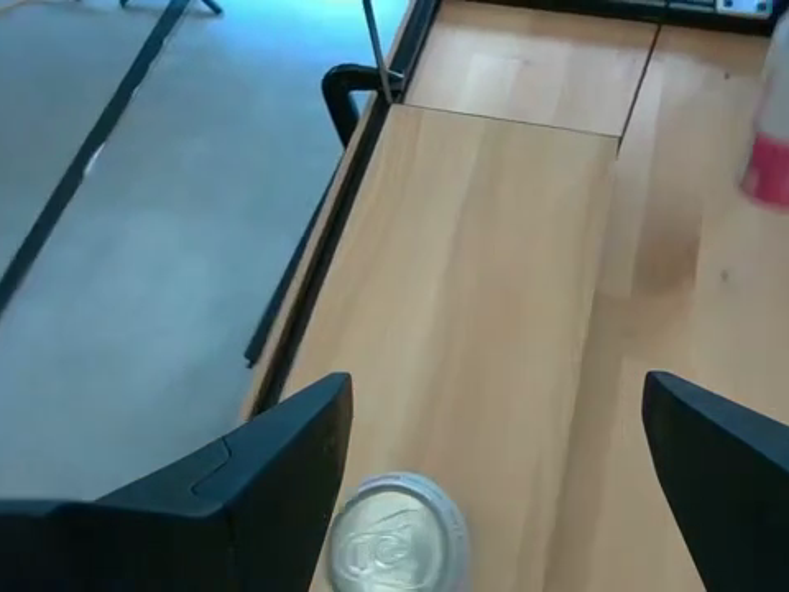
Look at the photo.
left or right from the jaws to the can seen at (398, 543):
Left
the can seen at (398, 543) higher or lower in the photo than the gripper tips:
Lower
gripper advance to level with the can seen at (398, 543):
7.7 cm
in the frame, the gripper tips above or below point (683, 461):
Above
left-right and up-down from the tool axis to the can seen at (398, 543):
Left: 2.9 cm and down: 11.6 cm
